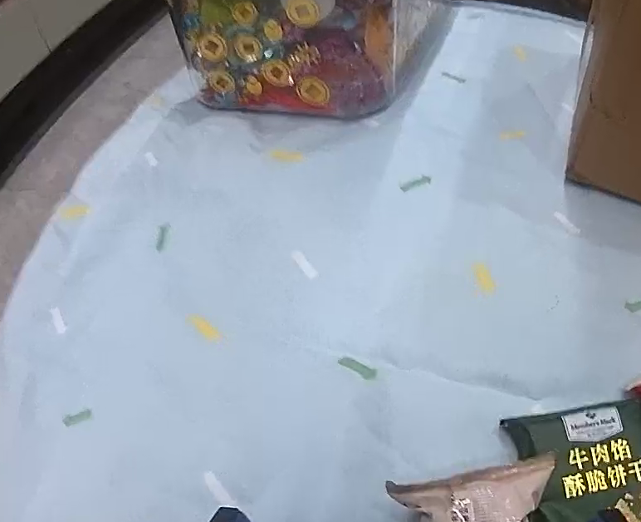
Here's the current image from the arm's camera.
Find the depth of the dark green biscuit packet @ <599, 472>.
5.2 inches
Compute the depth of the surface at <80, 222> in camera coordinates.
9.6 inches
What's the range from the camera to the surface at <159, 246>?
9.0 inches
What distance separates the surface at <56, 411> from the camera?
7.3 inches
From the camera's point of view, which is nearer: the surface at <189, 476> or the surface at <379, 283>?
the surface at <189, 476>
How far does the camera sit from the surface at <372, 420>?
6.5 inches
